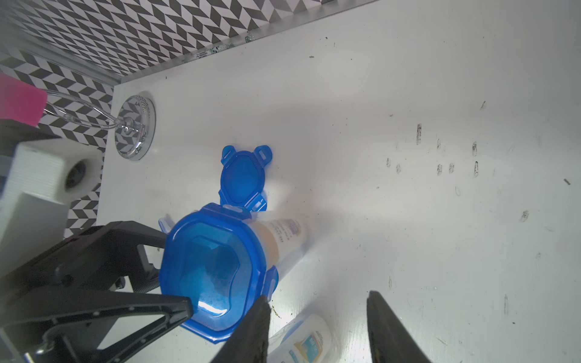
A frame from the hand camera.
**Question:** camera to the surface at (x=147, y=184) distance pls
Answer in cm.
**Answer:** 49.1 cm

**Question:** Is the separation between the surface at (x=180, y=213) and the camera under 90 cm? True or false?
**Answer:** true

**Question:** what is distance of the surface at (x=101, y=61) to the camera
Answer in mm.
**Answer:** 592 mm

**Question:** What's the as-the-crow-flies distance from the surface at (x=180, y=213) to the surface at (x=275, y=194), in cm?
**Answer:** 22.7 cm

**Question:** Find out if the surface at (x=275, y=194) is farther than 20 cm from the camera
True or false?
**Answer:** true

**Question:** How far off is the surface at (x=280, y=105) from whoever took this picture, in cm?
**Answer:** 32.5 cm

